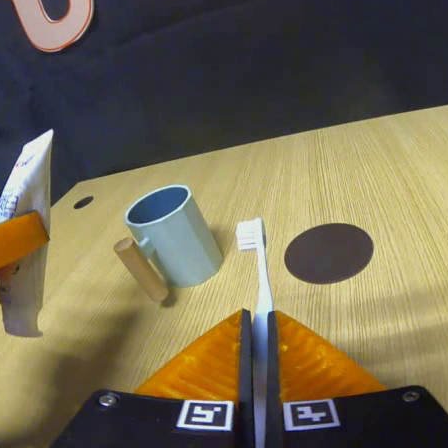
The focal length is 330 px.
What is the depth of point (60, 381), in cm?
23.5
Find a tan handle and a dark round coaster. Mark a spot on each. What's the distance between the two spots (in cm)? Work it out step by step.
Tan handle: pixel (128, 251), depth ≈ 26.6 cm
Dark round coaster: pixel (328, 251), depth ≈ 30.4 cm
Gap across the image ≈ 17.9 cm
Depth gap = 30.4 - 26.6 = 3.8 cm
Total distance = √(gap across the image² + depth gap²) = √(17.9² + 3.8²) = 18.3 cm
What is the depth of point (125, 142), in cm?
71.5
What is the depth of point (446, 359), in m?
0.16
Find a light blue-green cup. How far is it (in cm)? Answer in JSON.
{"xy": [168, 226], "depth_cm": 27.9}
